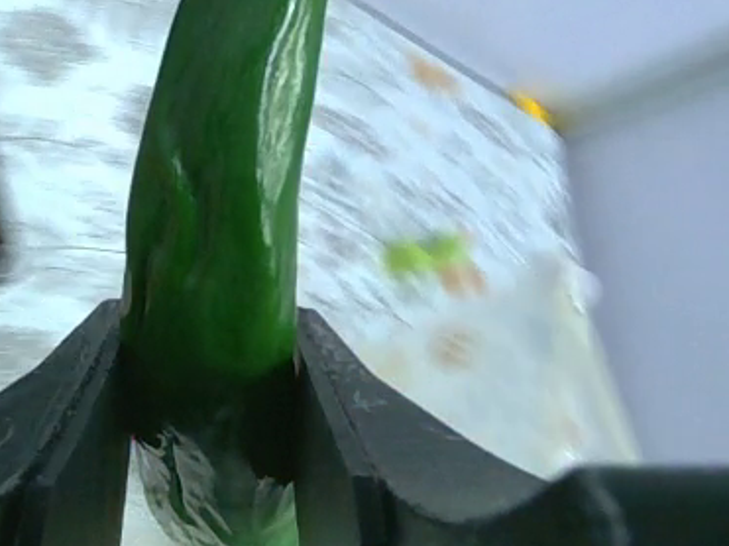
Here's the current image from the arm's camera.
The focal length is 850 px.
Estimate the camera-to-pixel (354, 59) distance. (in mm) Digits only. 733
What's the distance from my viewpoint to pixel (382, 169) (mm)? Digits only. 717
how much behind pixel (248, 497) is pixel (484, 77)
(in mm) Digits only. 793
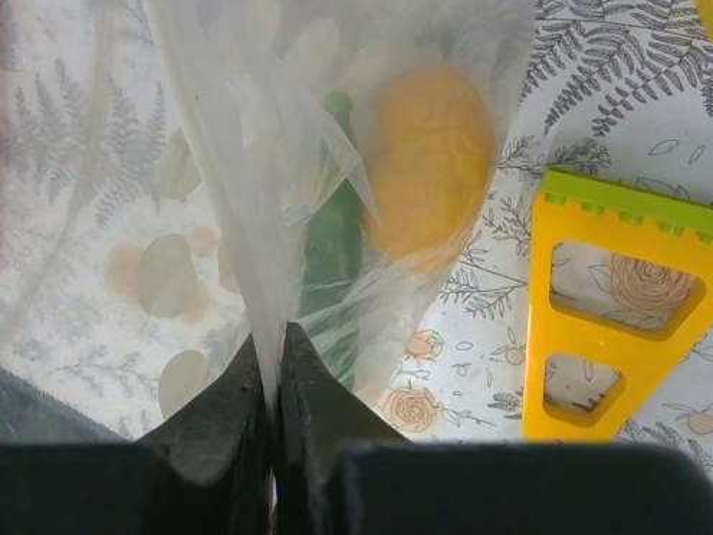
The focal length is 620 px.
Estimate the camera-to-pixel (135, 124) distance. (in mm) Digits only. 357
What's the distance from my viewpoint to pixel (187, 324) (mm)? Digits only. 379
